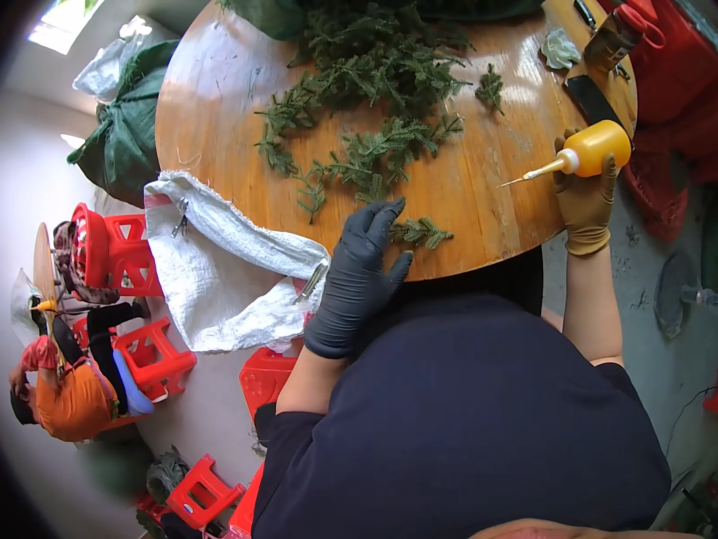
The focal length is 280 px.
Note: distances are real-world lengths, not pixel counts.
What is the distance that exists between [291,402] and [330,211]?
0.274 meters

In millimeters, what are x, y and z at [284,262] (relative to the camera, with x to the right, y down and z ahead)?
(-112, -10, 402)

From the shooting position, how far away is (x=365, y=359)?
0.882ft

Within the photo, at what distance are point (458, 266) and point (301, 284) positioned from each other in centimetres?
23.7

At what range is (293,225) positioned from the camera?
0.400m

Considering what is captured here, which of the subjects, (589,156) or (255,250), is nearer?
(589,156)

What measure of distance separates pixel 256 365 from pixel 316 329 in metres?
0.548

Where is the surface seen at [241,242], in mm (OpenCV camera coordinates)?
(-191, -43, 417)

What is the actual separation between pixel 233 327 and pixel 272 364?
37.2 cm

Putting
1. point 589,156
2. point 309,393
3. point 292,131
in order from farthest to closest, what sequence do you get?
point 292,131 → point 309,393 → point 589,156

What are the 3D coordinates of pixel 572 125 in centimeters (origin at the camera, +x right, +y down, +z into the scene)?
(33.4, -23.3, 29.7)

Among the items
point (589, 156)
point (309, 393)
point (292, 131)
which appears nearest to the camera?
point (589, 156)

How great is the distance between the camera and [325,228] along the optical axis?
0.388m

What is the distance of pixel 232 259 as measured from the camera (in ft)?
1.894

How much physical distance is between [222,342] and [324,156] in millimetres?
339

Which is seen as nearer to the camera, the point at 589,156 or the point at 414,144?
the point at 589,156

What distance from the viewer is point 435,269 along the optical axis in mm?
359

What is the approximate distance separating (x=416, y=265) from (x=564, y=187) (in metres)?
0.239

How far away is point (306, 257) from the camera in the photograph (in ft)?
1.287

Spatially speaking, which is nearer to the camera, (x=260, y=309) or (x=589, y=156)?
(x=589, y=156)

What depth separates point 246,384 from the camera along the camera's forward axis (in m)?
0.737

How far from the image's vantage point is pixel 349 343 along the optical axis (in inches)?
12.13

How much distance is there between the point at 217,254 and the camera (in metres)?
0.541
